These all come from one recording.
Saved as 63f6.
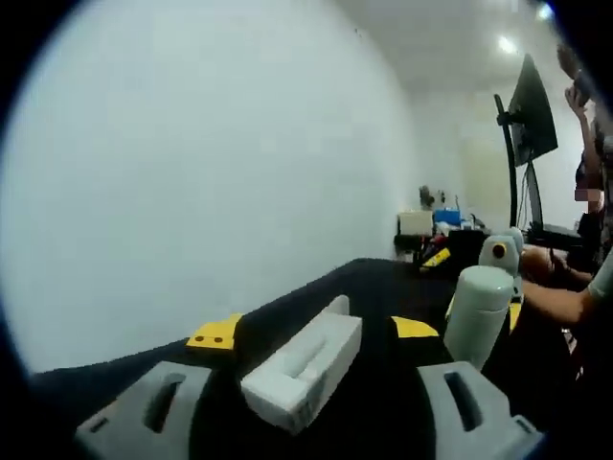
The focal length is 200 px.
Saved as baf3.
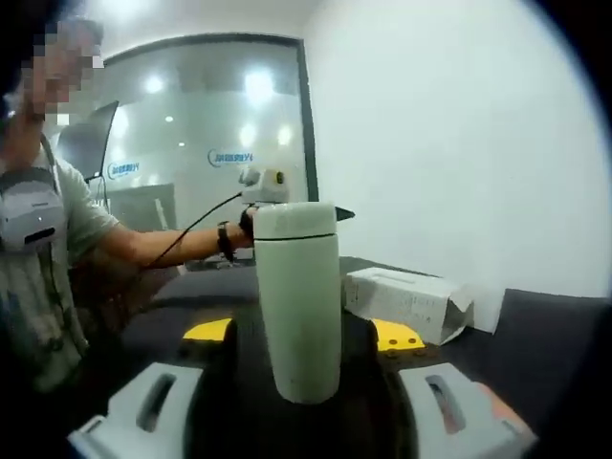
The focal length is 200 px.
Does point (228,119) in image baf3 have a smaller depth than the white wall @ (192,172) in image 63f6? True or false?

false

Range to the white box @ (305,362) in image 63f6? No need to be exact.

around 0.18 metres

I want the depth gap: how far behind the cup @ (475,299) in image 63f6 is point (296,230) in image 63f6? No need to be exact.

around 0.43 metres

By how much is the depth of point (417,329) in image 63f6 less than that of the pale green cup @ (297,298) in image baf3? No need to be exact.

0.03 metres

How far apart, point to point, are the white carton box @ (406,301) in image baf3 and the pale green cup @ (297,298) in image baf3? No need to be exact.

around 0.17 metres

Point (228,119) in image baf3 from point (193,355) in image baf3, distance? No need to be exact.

around 1.18 metres

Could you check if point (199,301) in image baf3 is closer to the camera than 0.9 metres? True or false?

true

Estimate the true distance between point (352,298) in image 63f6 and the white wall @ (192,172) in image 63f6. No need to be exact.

around 0.44 metres

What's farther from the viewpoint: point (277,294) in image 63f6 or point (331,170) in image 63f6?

point (331,170) in image 63f6

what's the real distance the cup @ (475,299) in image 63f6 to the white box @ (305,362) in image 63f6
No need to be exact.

around 0.17 metres

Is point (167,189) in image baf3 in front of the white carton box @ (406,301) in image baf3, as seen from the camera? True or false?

false

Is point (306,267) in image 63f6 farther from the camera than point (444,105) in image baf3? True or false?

true

